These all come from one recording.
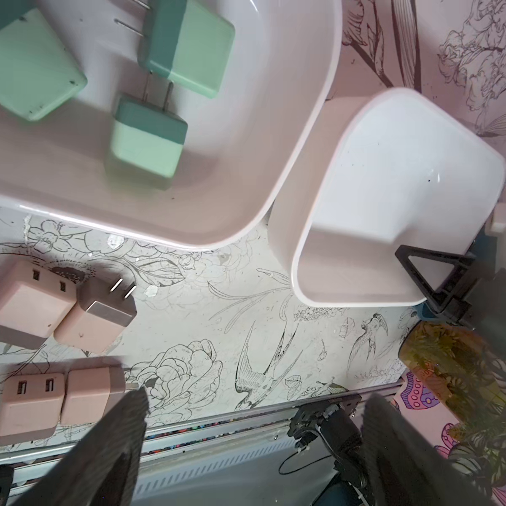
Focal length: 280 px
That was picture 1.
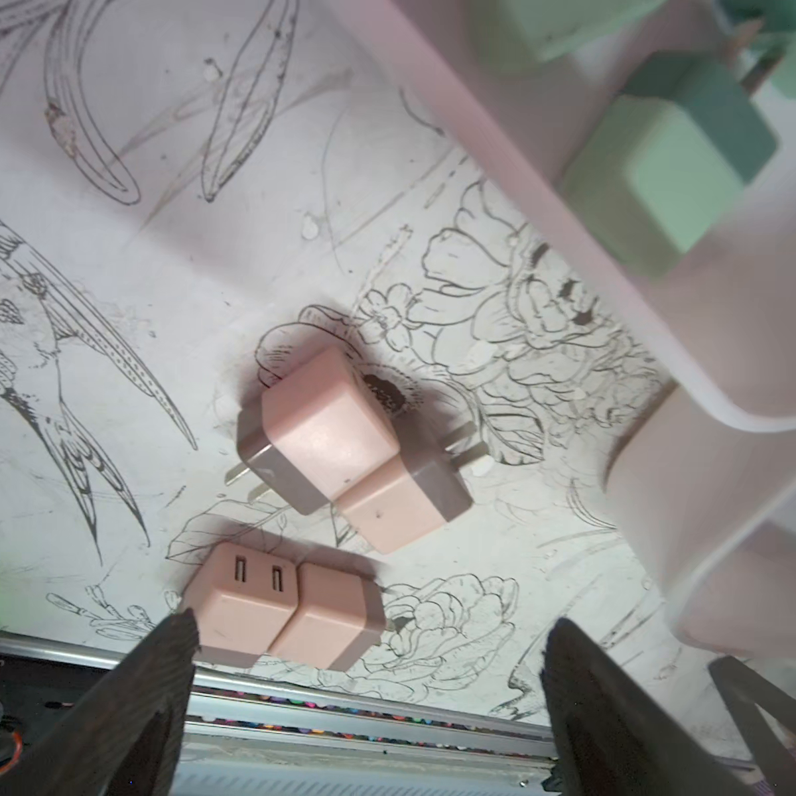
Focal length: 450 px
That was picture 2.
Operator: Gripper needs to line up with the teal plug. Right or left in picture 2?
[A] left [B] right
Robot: B
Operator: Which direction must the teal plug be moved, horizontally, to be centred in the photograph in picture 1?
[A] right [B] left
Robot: A
